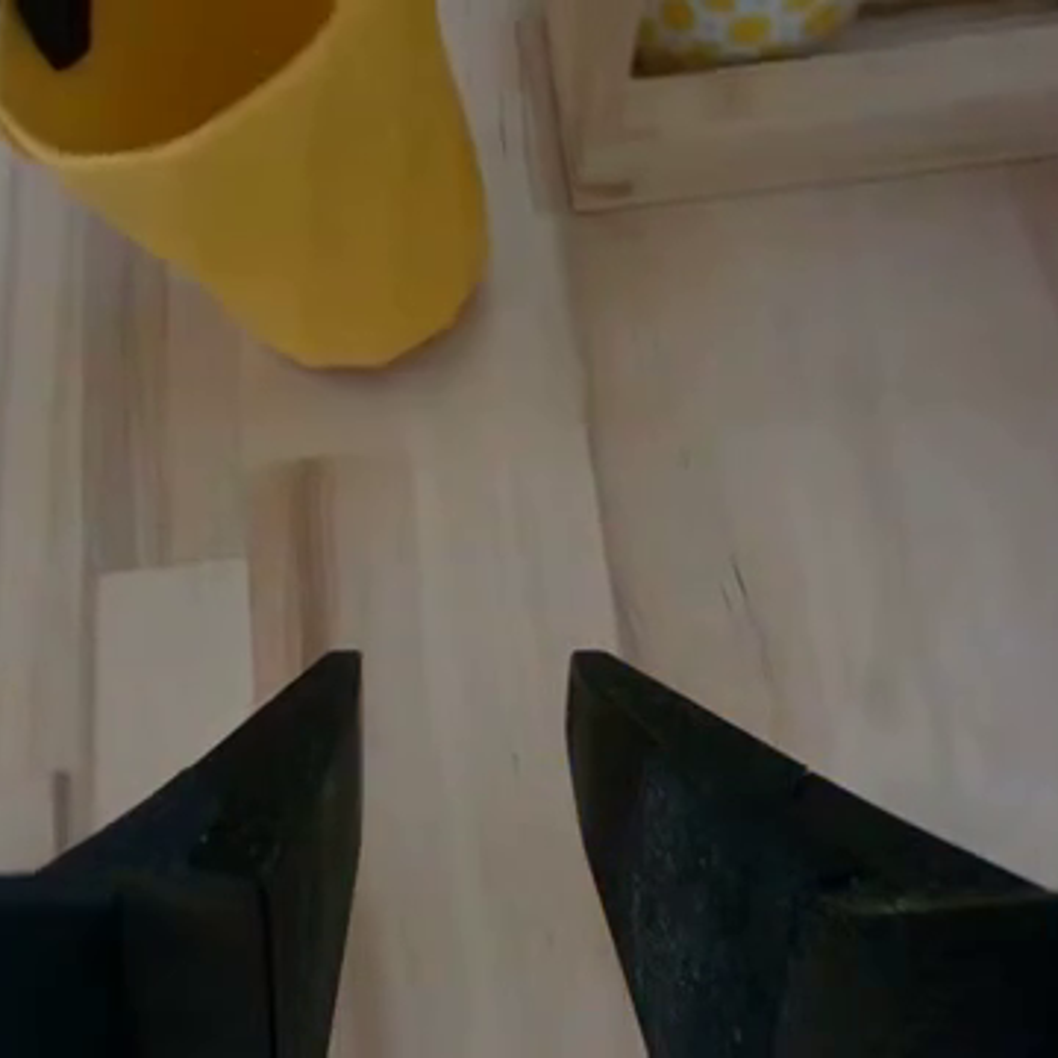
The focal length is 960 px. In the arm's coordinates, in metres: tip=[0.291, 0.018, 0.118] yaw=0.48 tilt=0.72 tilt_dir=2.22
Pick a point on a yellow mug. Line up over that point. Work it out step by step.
Yellow mug: at (248, 127)
Where the gripper would land: (517, 807)
Error right in the image ≈ -0.040 m
Error up in the image ≈ 0.111 m
Image right, in the arm's axes = (cos(yaw), sin(yaw)) = (cos(0.48), sin(0.48)) = (0.887, 0.462)
Image up, in the arm's axes = (-sin(yaw), cos(yaw)) = (-0.462, 0.887)
Move = error right · image right + error up · image up = -0.040 · (0.887, 0.462) + 0.111 · (-0.462, 0.887) = (-0.087, 0.080) m
Goal = tip + move = (0.291, 0.018) + (-0.087, 0.080) = (0.204, 0.098) m
Length of the move = √((-0.087)² + 0.080²) = 0.118 m
Already lined up (within 0.02 m)? 0.118 ≥ 0.02, so no
